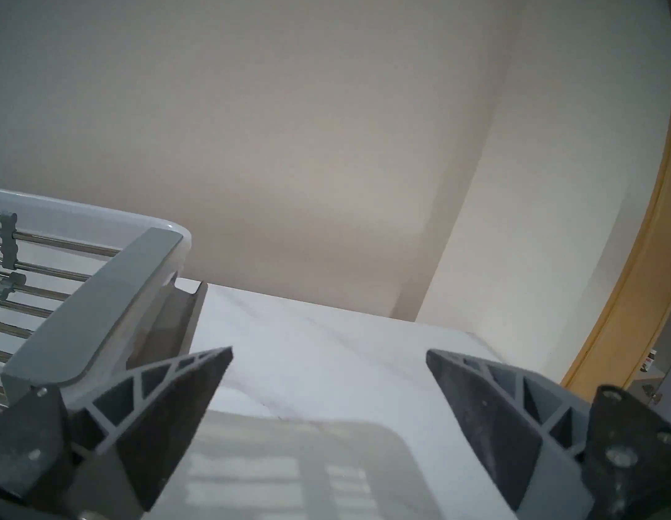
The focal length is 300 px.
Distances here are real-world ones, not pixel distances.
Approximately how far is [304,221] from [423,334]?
0.503m

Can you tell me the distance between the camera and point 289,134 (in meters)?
0.875

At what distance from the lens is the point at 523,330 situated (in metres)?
0.734

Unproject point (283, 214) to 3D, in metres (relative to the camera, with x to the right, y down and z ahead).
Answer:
(-0.165, -0.147, 0.953)

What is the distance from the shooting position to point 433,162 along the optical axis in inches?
38.94

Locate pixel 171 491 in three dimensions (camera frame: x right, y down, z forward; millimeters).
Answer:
(-166, 234, 258)

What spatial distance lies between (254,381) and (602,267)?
75.0 cm

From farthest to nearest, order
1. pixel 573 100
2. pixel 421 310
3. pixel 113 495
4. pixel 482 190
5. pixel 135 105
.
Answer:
pixel 421 310
pixel 482 190
pixel 135 105
pixel 573 100
pixel 113 495

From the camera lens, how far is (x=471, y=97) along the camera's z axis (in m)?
0.936

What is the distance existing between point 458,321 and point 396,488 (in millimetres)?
715

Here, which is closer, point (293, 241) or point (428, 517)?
point (428, 517)

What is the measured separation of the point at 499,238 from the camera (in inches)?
34.21

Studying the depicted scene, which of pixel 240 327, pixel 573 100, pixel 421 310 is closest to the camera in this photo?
pixel 240 327

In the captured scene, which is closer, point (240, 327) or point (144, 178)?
point (240, 327)

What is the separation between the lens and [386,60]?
850 millimetres

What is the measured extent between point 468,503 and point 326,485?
0.630 ft

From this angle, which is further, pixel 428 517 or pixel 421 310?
pixel 421 310

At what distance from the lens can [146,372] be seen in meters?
0.075

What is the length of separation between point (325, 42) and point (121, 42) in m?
0.571

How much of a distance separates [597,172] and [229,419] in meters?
0.884

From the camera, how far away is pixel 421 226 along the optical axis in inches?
41.79

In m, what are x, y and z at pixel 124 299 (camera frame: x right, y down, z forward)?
(-0.119, 0.022, 0.157)

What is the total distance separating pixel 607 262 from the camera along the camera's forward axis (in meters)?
0.584
